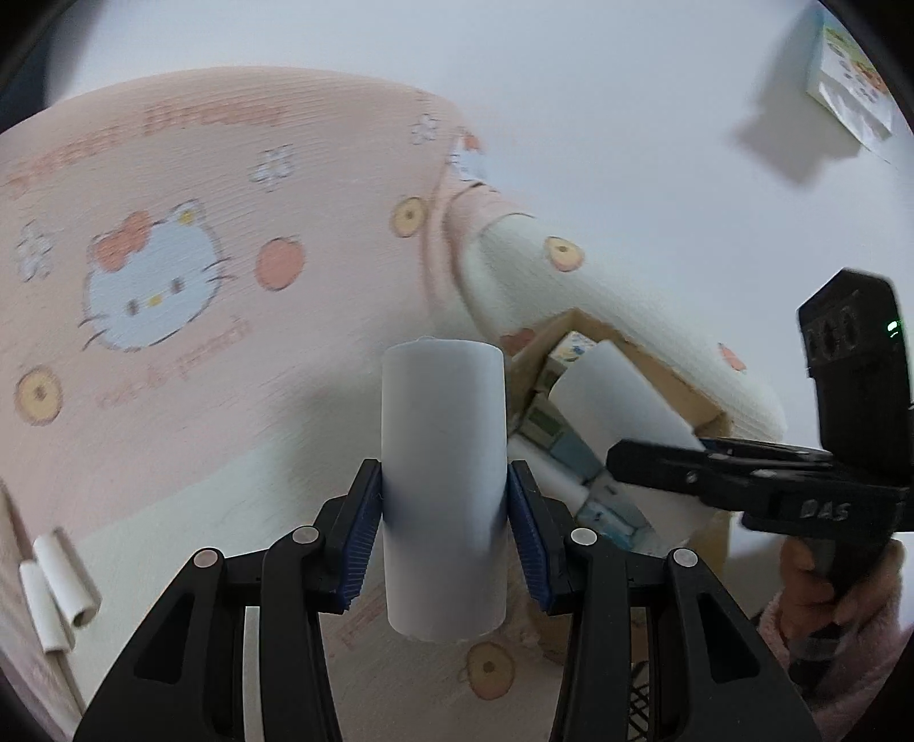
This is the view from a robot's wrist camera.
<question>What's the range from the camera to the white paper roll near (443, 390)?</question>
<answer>The white paper roll near (443, 390) sits about 104 mm away.</answer>
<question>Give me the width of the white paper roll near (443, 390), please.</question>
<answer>It's about 38 mm across.</answer>
